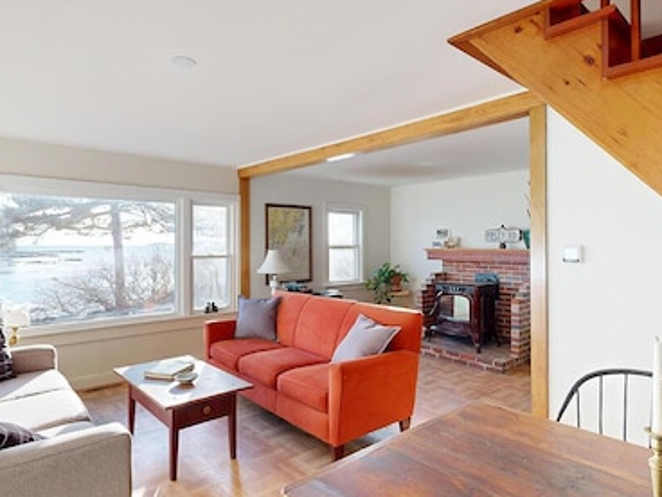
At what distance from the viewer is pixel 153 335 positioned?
177 inches

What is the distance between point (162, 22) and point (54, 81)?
3.52 ft

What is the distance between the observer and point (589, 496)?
103 centimetres

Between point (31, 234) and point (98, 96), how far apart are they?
1.87 metres

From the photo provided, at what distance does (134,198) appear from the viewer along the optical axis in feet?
14.4

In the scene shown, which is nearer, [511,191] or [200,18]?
[200,18]

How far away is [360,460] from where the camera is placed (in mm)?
1195

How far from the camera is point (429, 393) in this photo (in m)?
3.97

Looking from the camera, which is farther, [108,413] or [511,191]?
[511,191]

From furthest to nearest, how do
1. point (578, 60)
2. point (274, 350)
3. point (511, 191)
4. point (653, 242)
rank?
point (511, 191) > point (274, 350) > point (653, 242) > point (578, 60)

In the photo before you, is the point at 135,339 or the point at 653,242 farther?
the point at 135,339

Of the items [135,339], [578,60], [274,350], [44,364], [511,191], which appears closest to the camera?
[578,60]

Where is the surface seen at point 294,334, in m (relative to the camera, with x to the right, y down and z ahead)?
(-0.32, 0.73, 3.79)

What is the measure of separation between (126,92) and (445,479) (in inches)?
104

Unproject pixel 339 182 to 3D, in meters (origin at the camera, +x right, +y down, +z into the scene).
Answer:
(0.12, -0.96, 6.40)

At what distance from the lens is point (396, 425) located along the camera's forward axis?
3.24 metres

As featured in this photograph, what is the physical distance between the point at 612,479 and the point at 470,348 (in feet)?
13.9

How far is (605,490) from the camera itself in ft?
3.46

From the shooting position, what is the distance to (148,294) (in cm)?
455

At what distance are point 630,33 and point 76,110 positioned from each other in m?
3.18

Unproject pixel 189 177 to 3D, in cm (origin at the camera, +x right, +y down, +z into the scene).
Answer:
(-153, -77, 476)

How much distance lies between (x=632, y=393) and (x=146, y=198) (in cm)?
422

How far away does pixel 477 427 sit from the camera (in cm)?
139
